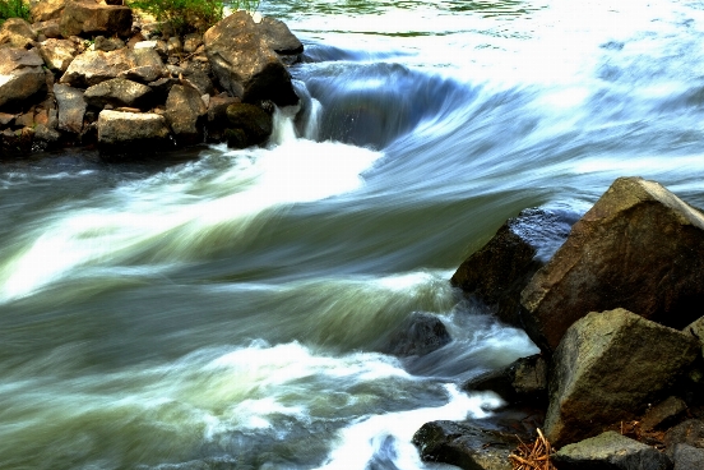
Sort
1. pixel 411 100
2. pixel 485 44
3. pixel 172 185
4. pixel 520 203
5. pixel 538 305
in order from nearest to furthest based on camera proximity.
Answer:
pixel 538 305, pixel 520 203, pixel 172 185, pixel 411 100, pixel 485 44

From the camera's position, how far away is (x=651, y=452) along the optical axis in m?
3.48

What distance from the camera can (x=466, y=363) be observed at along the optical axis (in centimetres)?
494

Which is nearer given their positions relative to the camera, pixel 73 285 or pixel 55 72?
pixel 73 285

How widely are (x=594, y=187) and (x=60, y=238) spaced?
179 inches

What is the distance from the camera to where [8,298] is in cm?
665

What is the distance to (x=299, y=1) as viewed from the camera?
16903 millimetres

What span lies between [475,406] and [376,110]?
254 inches

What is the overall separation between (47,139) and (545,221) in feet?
20.8

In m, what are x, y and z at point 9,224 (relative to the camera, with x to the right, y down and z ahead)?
(-3.19, -0.10, 8.15)

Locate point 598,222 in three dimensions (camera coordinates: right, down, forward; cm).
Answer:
(120, -6, 429)

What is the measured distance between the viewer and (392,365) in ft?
16.5

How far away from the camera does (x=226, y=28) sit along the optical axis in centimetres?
1010

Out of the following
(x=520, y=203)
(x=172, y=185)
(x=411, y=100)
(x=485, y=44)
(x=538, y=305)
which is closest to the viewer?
(x=538, y=305)

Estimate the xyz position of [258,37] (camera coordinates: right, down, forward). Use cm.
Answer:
(-107, -225, 1000)

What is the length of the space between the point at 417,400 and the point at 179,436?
124 centimetres

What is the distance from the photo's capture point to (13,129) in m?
9.74

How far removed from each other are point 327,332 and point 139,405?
1.30 meters

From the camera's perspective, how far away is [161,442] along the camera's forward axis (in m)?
4.43

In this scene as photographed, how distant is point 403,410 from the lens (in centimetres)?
453

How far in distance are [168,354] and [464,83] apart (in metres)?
6.58

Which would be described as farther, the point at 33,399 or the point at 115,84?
the point at 115,84

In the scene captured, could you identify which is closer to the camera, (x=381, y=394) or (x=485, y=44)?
(x=381, y=394)
